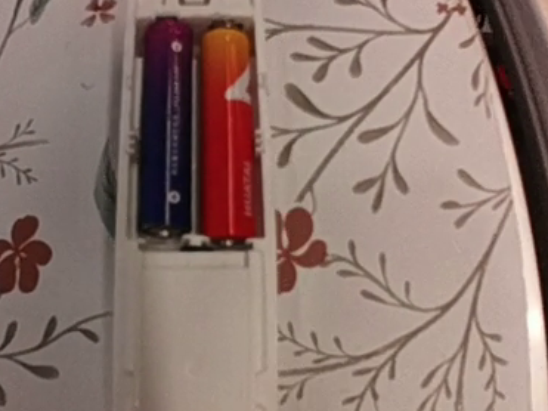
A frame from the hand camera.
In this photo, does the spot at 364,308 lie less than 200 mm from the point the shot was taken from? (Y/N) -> Y
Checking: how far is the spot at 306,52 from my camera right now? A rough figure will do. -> 122 mm
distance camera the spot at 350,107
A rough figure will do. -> 119 mm
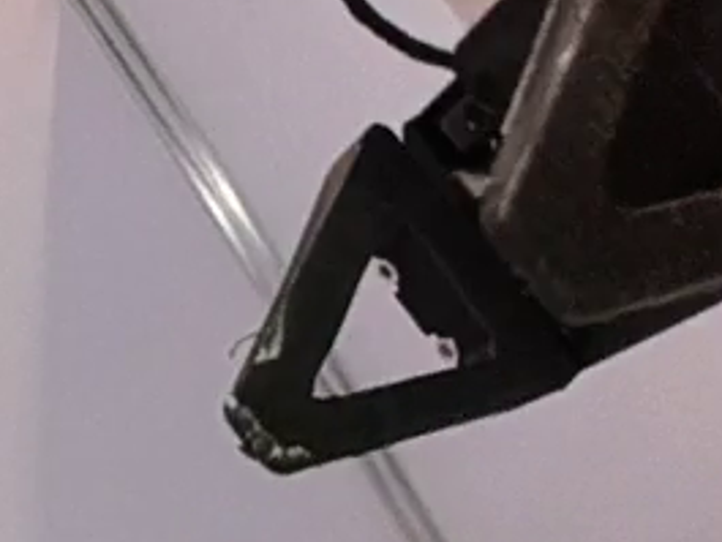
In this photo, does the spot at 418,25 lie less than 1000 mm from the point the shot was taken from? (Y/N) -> Y
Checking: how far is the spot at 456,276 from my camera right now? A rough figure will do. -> 181 mm
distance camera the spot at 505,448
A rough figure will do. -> 904 mm
